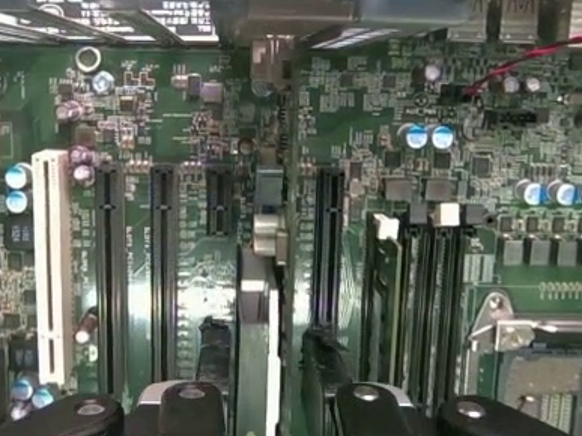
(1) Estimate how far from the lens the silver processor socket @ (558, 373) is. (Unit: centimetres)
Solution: 23.2 centimetres.
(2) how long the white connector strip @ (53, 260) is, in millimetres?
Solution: 88 millimetres.
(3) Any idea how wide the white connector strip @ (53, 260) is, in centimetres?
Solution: 1.3 centimetres.
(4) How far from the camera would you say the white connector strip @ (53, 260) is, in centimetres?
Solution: 21.6 centimetres.
